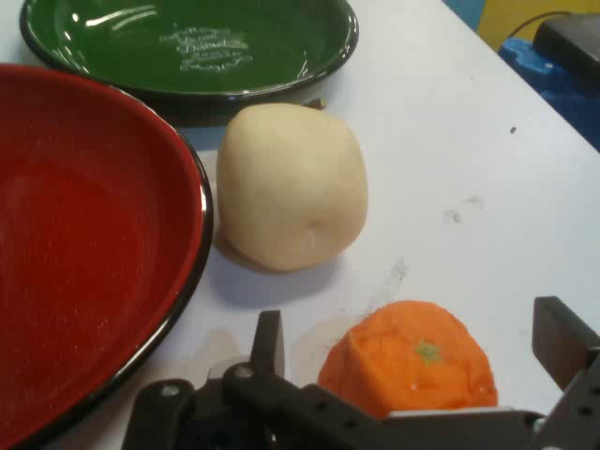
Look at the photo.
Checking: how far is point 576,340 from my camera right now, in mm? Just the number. 143
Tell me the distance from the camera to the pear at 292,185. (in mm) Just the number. 231
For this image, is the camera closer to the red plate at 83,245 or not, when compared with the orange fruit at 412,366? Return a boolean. false
